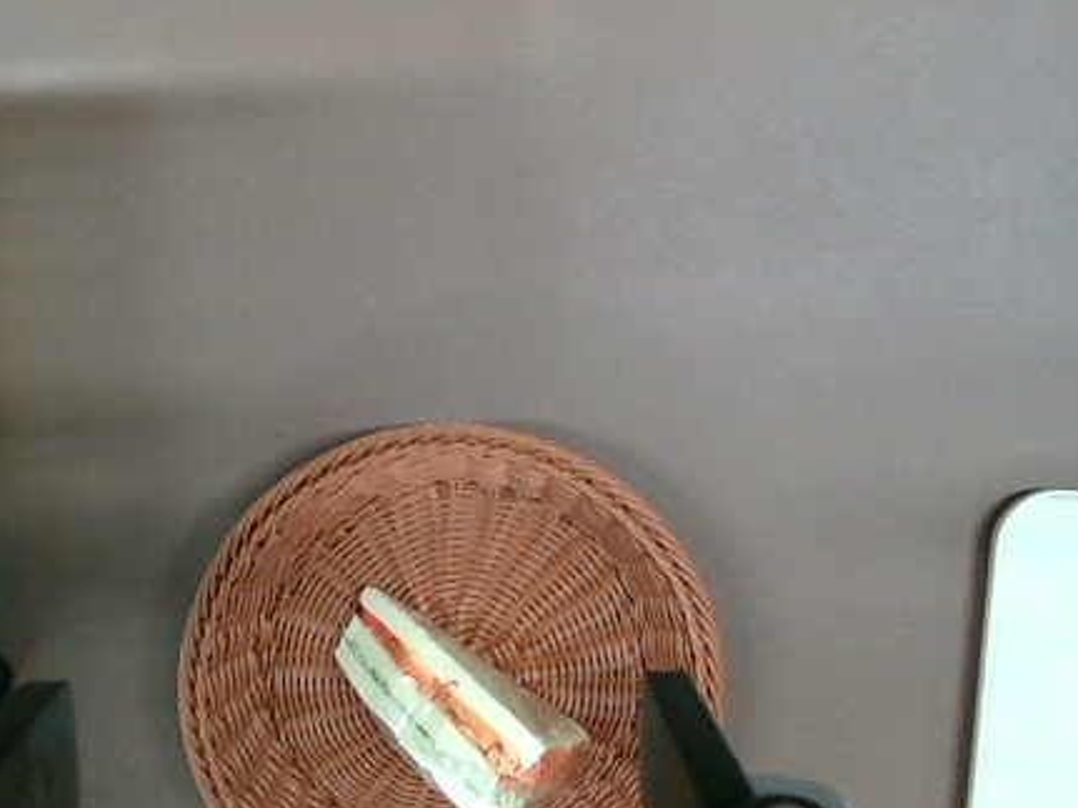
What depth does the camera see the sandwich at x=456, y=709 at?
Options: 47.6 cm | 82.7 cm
47.6 cm
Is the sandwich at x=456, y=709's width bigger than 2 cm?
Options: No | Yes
Yes
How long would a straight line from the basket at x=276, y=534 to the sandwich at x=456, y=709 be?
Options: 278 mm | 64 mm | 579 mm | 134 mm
134 mm
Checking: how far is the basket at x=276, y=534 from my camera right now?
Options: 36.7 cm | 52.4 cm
52.4 cm
